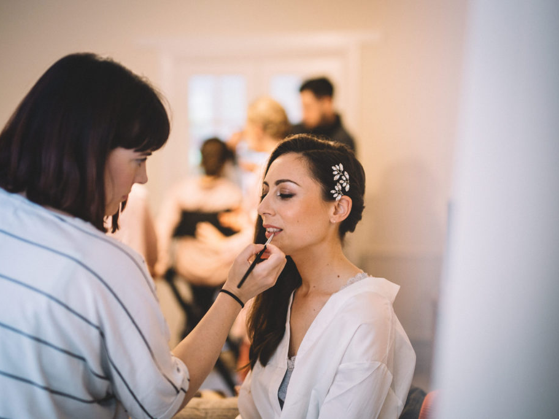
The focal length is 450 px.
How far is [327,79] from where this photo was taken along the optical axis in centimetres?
283

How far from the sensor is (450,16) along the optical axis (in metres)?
1.95

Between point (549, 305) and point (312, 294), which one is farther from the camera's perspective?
point (312, 294)

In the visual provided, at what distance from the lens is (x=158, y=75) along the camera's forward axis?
3723 mm

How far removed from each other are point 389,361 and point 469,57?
73 cm

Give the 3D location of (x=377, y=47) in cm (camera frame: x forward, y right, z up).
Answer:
(354, 76, 127)

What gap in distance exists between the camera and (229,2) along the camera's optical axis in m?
3.66

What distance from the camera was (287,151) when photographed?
136 centimetres

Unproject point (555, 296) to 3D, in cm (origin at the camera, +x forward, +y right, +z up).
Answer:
(59, 36, -11)

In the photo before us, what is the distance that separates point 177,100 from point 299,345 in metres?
2.98

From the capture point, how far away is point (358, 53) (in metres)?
3.56

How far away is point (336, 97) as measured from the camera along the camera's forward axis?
3647 mm

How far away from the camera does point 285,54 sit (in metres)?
3.70

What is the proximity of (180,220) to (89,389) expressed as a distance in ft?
6.90

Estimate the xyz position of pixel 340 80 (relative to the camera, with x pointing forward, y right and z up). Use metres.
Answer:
(3.63, 0.49, 1.04)

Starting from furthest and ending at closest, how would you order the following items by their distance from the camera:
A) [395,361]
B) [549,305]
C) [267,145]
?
[267,145] > [395,361] > [549,305]

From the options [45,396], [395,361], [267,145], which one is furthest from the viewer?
[267,145]

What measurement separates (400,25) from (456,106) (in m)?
1.57

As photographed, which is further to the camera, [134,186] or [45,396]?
[134,186]

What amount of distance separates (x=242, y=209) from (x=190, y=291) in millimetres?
663

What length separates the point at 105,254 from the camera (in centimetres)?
74

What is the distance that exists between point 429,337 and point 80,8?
3.62m

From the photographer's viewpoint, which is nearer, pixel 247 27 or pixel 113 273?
pixel 113 273
